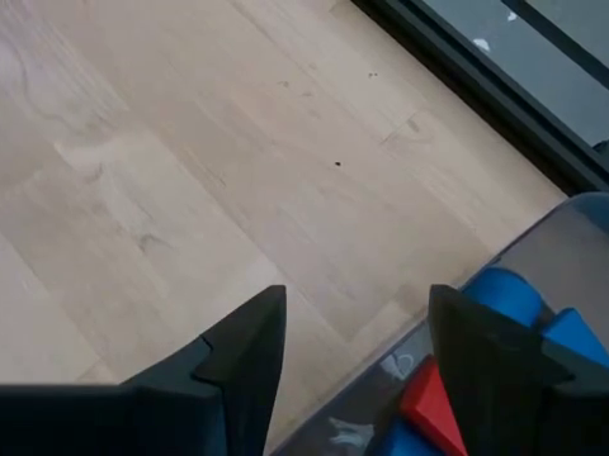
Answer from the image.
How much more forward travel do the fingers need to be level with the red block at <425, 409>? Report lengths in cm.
Estimated 3.6 centimeters.
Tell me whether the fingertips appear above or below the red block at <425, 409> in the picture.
The fingertips appear above the red block at <425, 409> in the picture.
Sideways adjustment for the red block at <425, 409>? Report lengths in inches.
1.3 inches to the right.
